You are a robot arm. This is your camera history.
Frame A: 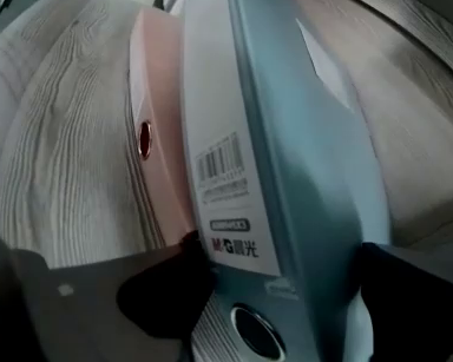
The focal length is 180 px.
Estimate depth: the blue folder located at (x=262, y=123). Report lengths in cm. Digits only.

6.5

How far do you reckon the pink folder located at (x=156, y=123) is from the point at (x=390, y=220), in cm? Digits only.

31.0

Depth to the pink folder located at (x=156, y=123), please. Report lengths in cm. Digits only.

13.0

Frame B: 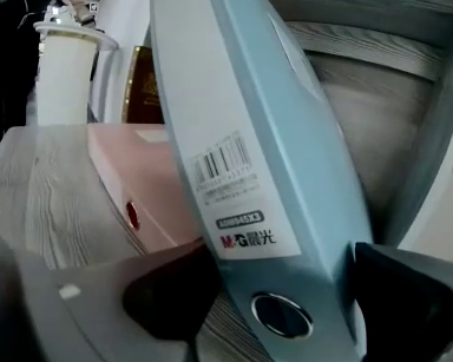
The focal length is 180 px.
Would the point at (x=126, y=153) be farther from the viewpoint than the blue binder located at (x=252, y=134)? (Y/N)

Y

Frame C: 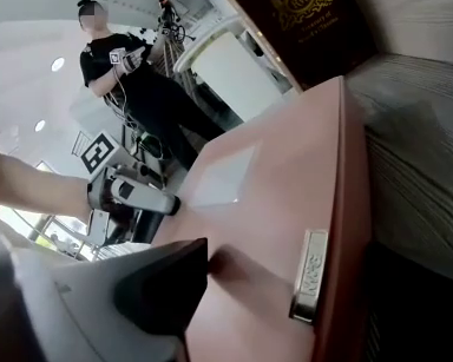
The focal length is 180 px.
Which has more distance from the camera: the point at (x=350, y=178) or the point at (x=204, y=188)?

point at (x=204, y=188)

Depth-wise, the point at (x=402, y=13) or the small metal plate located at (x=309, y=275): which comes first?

small metal plate located at (x=309, y=275)

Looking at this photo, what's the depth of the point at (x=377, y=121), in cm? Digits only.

13.3

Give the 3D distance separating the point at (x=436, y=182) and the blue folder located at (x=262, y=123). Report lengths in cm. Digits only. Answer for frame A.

26.1

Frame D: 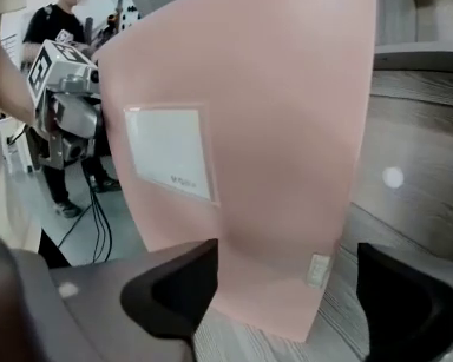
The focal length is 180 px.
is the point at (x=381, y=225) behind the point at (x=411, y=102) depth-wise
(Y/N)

Y

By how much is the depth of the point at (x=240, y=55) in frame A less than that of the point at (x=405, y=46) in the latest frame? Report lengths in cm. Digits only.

2.8

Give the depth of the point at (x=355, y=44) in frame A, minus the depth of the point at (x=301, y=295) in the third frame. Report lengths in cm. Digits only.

12.0

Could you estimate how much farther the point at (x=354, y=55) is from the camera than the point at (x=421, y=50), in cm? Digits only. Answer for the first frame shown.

8.7

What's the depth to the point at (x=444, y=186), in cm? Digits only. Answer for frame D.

15.6

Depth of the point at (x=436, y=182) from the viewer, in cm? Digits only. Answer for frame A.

12.9

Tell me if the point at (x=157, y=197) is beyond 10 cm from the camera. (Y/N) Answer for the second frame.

Y

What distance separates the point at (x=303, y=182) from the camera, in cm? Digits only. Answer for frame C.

9.6

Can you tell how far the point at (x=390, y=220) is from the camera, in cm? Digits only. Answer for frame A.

18.7

